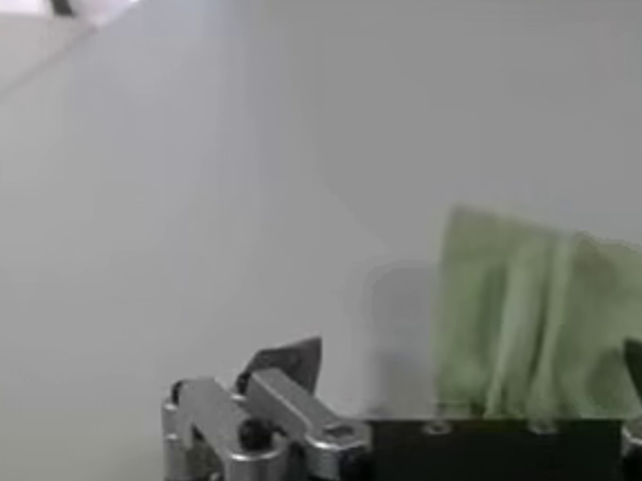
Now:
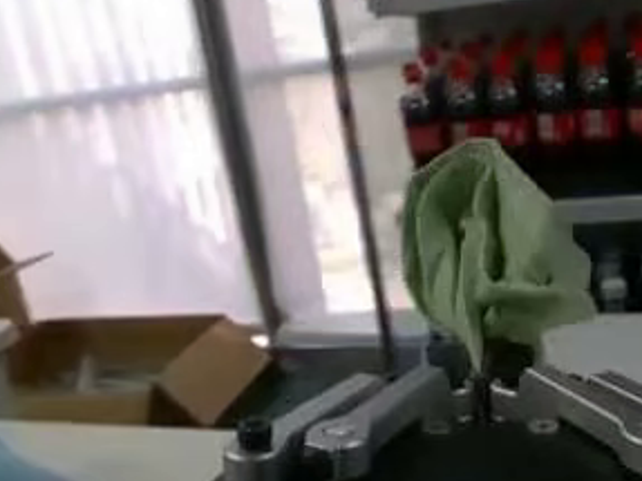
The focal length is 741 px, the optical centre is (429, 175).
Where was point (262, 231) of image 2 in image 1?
out of view
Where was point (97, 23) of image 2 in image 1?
out of view
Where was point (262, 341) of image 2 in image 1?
hidden
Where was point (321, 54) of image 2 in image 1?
out of view
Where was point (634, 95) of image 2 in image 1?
out of view
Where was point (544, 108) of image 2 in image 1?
out of view
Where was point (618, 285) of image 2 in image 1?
out of view
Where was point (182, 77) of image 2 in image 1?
out of view
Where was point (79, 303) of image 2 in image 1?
out of view
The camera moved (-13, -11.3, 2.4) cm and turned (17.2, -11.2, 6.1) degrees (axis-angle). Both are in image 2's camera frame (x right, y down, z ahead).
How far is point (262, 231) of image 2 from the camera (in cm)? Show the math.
Same point in image 1: out of view, so can't triangulate
Depth ≈ 210.5 cm
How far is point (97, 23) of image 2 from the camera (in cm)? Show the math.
Same point in image 1: out of view, so can't triangulate
Depth ≈ 207.8 cm
